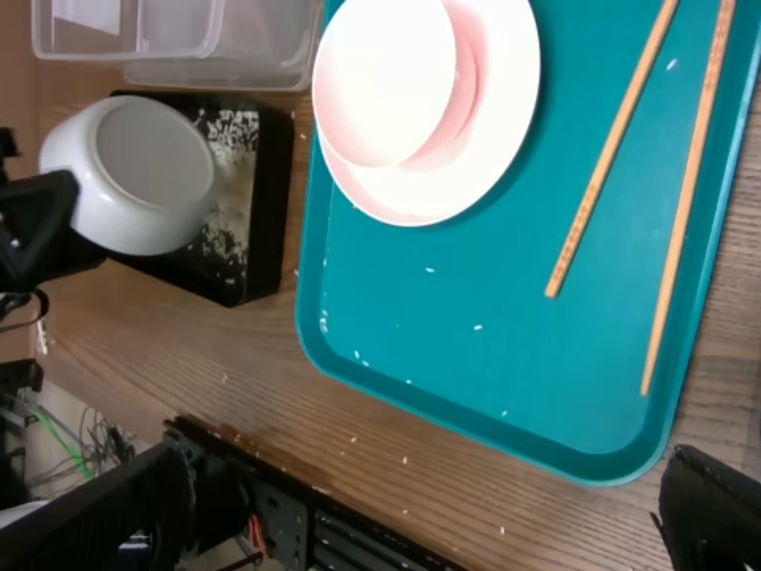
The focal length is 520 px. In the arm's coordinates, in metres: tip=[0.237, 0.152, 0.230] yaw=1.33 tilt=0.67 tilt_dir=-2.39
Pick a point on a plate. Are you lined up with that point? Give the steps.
Plate: at (416, 192)
Spot straight below the gripper: (654, 317)
Gap right in the image ≈ -0.160 m
Gap up in the image ≈ 0.076 m
Image right, in the arm's axes = (cos(yaw), sin(yaw)) = (cos(1.33), sin(1.33)) = (0.238, 0.971)
Image up, in the arm's axes = (-sin(yaw), cos(yaw)) = (-0.971, 0.238)
Move = gap right * image right + gap up * image up = -0.160 * (0.238, 0.971) + 0.076 * (-0.971, 0.238) = (-0.112, -0.137) m
Target = tip + move = (0.237, 0.152) + (-0.112, -0.137) = (0.125, 0.015) m
Distance to move = sqrt((-0.112)^2 + (-0.137)^2) = 0.177 m
Lined up (within 0.02 m)? 0.177 >= 0.02, so no
